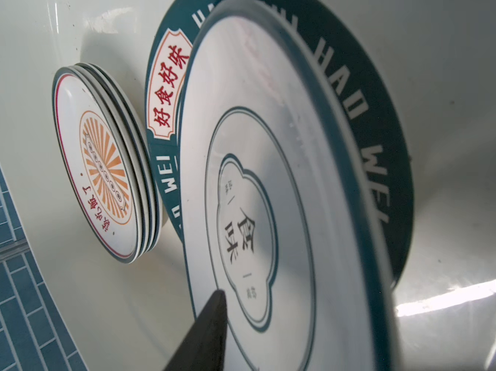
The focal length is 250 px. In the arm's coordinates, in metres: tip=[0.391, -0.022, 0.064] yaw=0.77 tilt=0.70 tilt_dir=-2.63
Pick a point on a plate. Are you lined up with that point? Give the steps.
Plate: at (269, 225)
Where the gripper would land if lowered straight down: (325, 240)
Offset right in the image ~ -0.016 m
Offset up in the image ~ 0.013 m
Image right, in the arm's axes = (cos(yaw), sin(yaw)) = (cos(0.77), sin(0.77)) = (0.718, 0.696)
Image up, in the arm's axes = (-sin(yaw), cos(yaw)) = (-0.696, 0.718)
Move = offset right * image right + offset up * image up = -0.016 * (0.718, 0.696) + 0.013 * (-0.696, 0.718) = (-0.021, -0.002) m
New position = tip + move = (0.391, -0.022) + (-0.021, -0.002) = (0.370, -0.024) m
Length of the move = sqrt((-0.021)**2 + (-0.002)**2) = 0.021 m
Lined up (within 0.02 m)? 0.021 >= 0.02, so no
